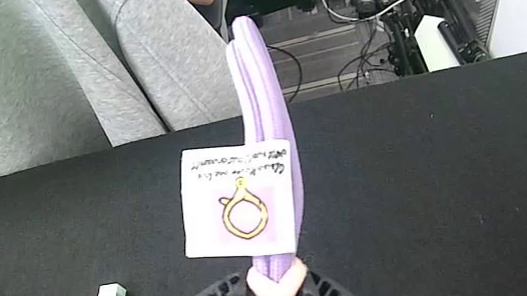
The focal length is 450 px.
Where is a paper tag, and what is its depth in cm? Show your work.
Position in the image: (234, 187)
Edges: (183, 203), (293, 196)
Size in pixels = sqrt((293 - 183)^2 + (203 - 196)^2) = 110 px
Actual size ≈ 3.0 cm
Depth = focal length * actual size / size in pixels = 450 * 3.0 / 110 = 12.3 cm
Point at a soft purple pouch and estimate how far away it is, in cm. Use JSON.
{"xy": [266, 118], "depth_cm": 13.5}
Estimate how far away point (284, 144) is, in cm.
12.5
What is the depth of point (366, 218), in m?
0.369
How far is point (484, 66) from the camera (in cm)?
41.0
